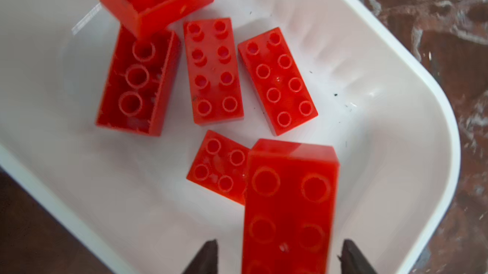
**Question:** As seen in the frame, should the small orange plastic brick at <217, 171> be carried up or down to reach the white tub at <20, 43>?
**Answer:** up

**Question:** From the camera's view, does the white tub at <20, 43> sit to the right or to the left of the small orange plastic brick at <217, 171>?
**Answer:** left

